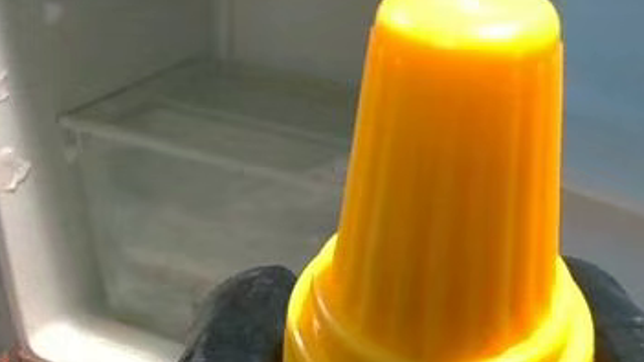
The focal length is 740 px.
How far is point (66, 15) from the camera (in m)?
0.667
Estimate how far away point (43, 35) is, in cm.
65.1
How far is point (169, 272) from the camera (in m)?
0.735
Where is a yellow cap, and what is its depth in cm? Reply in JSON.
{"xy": [441, 337], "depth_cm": 6.0}
